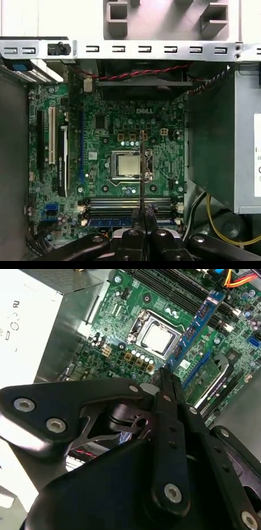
Q1. what depth is point (224, 344) at
Roughly is fine. Answer in a sentence.
A1. The depth at point (224, 344) is 0.31 meters.

Q2. Tell me how far into the scene point (72, 456) sits, measured from the camera. Roughly is fine. Answer in a sentence.
A2. In camera coordinates, point (72, 456) has a depth of 0.24 meters.

Q3. Which is closer to where the photo was taken from, point (82, 489) or point (193, 381)? Answer in a sentence.
A3. Of the two, point (82, 489) and point (193, 381), the one nearest the camera is point (82, 489).

